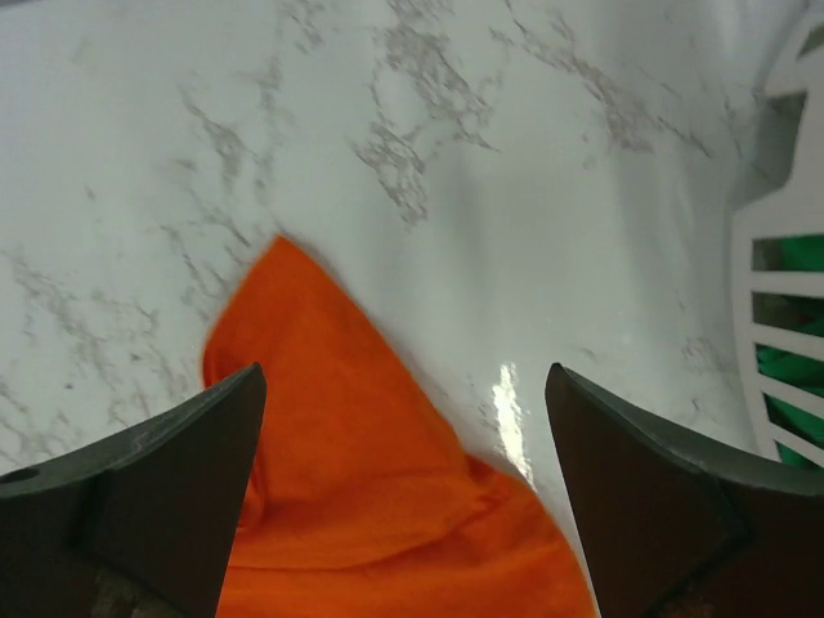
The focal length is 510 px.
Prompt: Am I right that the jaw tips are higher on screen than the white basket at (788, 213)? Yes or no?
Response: No.

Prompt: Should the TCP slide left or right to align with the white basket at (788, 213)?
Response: The white basket at (788, 213)? right.

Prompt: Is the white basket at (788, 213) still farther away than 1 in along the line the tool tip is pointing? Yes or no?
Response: Yes.

